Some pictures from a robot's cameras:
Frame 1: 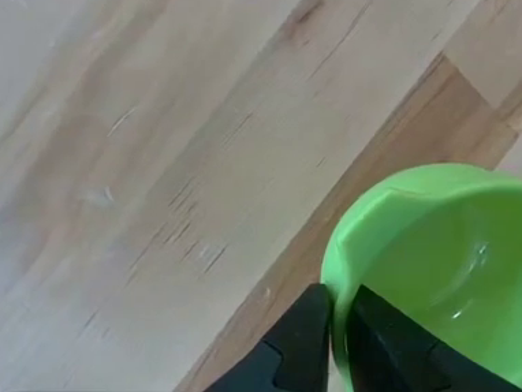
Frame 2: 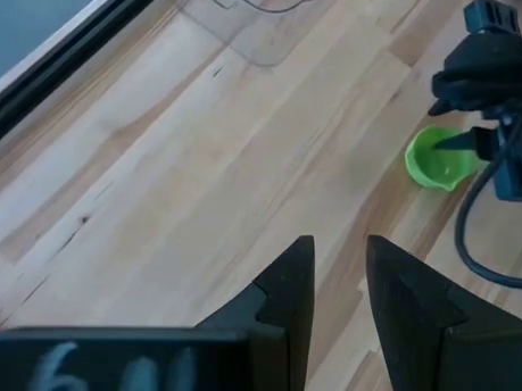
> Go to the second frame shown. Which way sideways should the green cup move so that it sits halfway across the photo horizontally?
Left
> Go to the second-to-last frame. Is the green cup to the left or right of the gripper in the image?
Right
